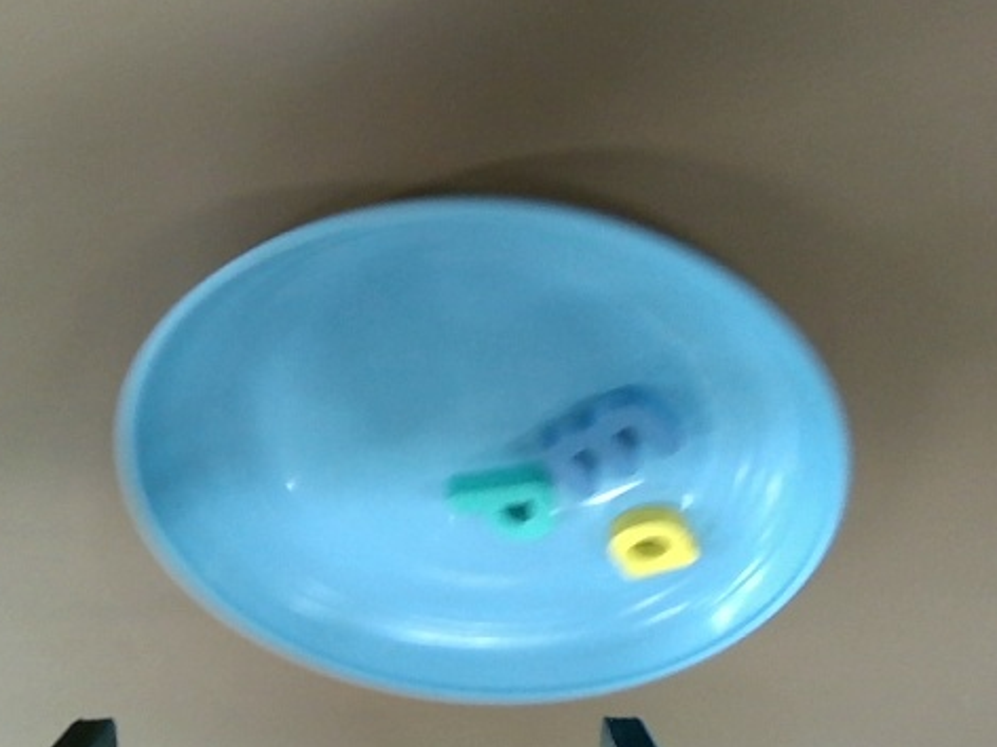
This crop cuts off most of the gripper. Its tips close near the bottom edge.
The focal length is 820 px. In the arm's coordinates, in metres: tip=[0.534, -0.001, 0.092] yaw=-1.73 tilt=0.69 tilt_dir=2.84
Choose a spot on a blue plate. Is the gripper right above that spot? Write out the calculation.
Blue plate: at (396, 349)
Where the gripper would land: (412, 409)
Gap right in the picture ≈ -0.003 m
Gap up in the picture ≈ 0.022 m
Picture right, in the arm's axes = (cos(yaw), sin(yaw)) = (cos(-1.73), sin(-1.73)) = (-0.159, -0.987)
Picture up, in the arm's axes = (-sin(yaw), cos(yaw)) = (0.987, -0.159)
Move = gap right × picture right + gap up × picture up = -0.003 × (-0.159, -0.987) + 0.022 × (0.987, -0.159) = (0.022, -0.001) m
Goal = tip + move = (0.534, -0.001) + (0.022, -0.001) = (0.556, -0.002) m
Length of the move = √(0.022² + (-0.001)²) = 0.022 m
Lined up (within 0.02 m)? 0.022 ≥ 0.02, so no
